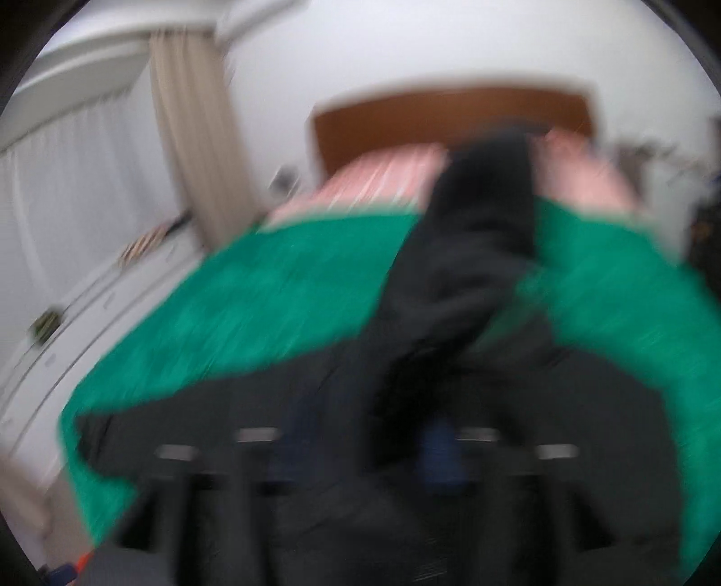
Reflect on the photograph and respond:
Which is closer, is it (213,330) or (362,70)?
(213,330)

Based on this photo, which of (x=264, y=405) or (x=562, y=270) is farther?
(x=562, y=270)

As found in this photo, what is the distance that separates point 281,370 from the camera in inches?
12.39

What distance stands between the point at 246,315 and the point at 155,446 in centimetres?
29.5

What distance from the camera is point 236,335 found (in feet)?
1.465

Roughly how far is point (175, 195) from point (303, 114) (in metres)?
1.191

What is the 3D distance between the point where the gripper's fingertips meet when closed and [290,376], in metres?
0.202

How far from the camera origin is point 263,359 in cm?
38.2

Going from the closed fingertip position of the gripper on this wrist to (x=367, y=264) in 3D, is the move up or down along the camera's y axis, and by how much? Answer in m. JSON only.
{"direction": "up", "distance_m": 0.126}

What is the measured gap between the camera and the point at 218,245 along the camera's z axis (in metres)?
1.854

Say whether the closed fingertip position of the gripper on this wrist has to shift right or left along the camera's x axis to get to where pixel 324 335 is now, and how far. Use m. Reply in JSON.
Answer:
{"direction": "left", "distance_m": 0.064}

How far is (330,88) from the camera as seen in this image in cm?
142.3

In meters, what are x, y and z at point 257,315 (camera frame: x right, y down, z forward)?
(-0.201, 0.012, 0.482)

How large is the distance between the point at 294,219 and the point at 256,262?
0.329 metres

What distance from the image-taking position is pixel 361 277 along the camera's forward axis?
1.691 ft

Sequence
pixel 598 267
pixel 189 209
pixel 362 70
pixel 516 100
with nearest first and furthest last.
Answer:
pixel 598 267
pixel 516 100
pixel 362 70
pixel 189 209

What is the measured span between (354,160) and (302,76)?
0.807 metres

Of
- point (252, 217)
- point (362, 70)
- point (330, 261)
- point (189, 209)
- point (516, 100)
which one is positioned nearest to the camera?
point (330, 261)

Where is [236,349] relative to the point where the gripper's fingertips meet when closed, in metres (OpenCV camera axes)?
(-0.213, 0.029, 0.283)

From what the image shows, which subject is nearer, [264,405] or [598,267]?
[264,405]

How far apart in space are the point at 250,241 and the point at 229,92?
1823 millimetres

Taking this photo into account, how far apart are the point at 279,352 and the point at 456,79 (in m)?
1.668

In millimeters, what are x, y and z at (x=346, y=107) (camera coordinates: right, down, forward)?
(-133, -1285, 1432)

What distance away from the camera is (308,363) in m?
0.319

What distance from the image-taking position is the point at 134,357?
455 mm

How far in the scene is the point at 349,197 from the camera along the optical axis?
107.2 centimetres

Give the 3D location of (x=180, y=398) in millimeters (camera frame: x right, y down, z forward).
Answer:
(-258, 123, 305)
